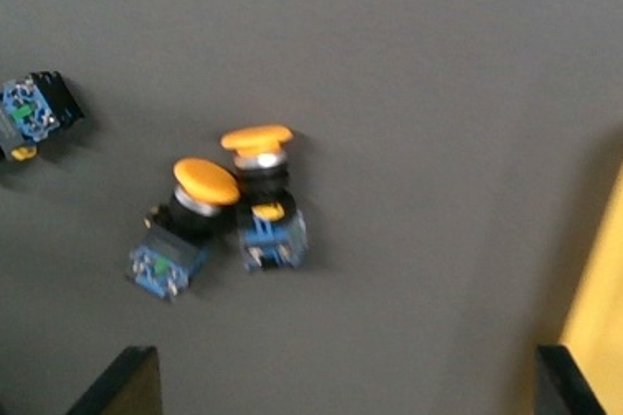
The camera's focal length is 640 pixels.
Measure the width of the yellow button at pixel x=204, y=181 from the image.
~3.3cm
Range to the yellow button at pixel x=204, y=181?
~35.8cm
